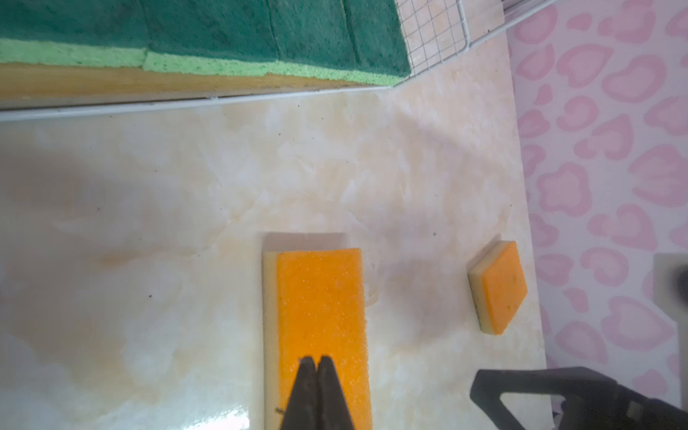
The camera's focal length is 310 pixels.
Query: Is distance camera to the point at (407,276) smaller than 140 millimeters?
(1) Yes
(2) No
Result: 2
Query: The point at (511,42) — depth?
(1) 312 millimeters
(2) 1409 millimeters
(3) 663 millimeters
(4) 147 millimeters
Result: 3
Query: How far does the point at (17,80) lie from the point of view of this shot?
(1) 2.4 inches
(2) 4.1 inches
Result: 2
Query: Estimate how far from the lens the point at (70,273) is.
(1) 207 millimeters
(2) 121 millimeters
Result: 2
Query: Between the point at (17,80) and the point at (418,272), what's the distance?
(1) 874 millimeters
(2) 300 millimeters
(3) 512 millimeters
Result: 2
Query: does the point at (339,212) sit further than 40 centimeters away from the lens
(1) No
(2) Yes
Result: 1
